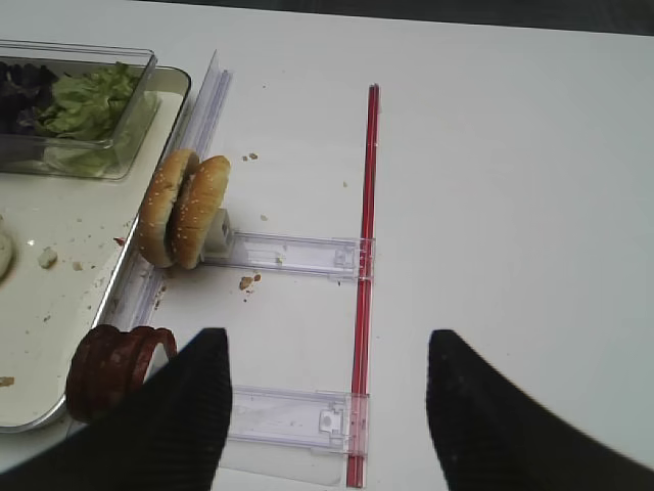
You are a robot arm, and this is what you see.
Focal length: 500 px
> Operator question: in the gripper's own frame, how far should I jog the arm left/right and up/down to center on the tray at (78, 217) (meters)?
left: 0.208m, then down: 0.071m
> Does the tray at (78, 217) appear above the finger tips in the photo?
yes
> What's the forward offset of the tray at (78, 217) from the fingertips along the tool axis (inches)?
11.7in
